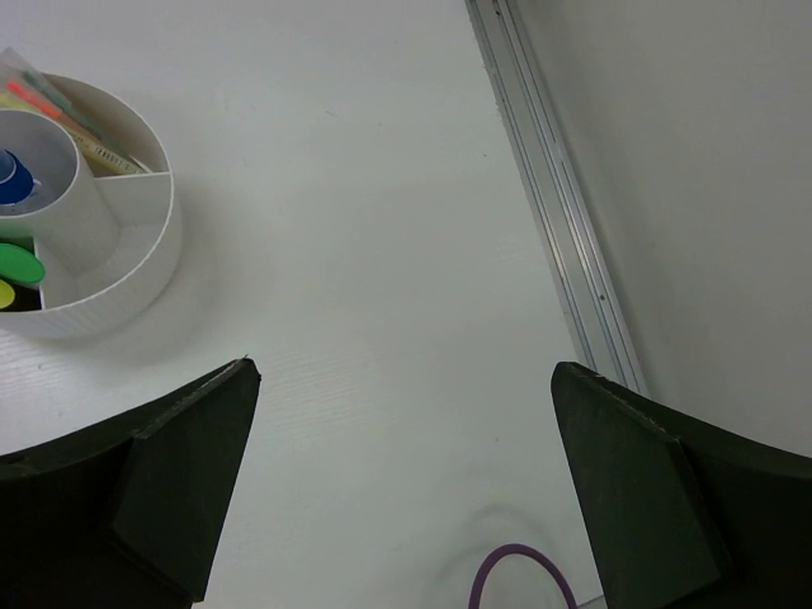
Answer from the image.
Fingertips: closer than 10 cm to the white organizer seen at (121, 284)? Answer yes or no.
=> no
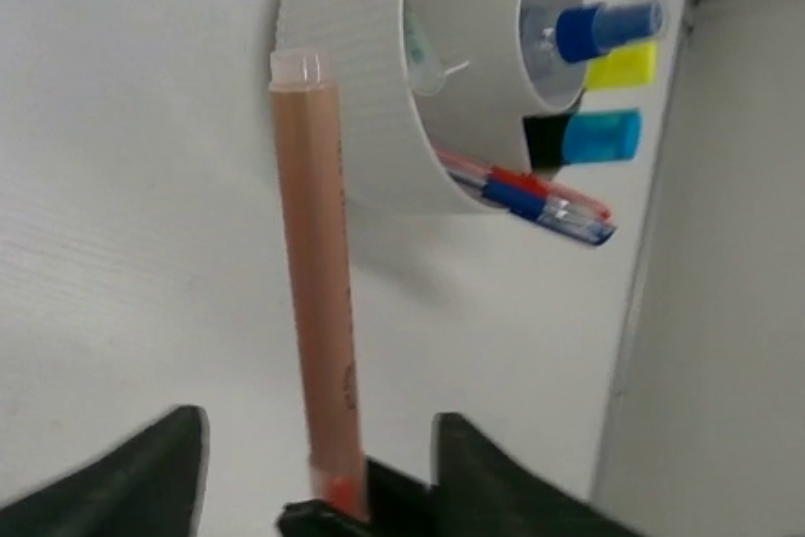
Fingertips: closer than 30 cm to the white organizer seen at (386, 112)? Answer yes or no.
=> yes
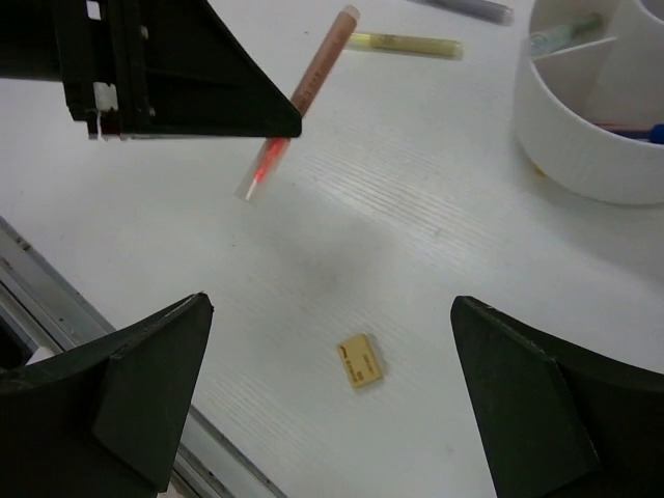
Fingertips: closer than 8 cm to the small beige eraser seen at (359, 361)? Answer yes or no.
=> no
